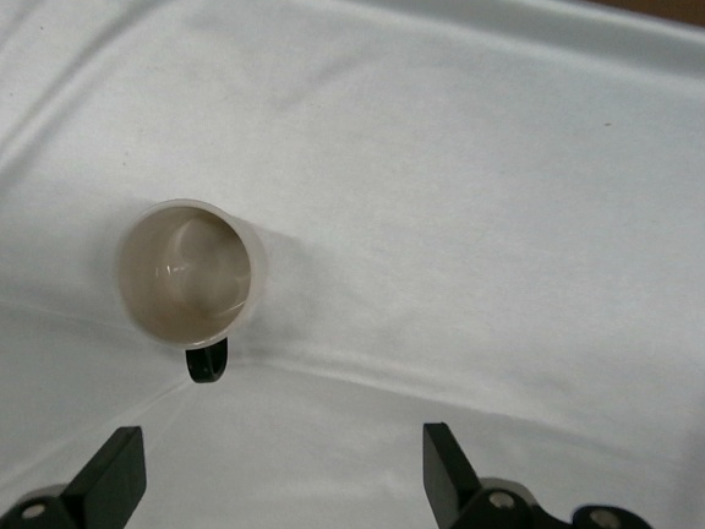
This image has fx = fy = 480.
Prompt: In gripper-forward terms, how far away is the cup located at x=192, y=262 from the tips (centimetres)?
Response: about 22.1 centimetres

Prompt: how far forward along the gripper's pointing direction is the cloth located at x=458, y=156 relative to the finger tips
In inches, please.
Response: about 8.8 inches

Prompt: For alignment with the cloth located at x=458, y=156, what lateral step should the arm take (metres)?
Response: right by 0.125 metres

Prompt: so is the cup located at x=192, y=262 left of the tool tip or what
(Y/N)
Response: Y

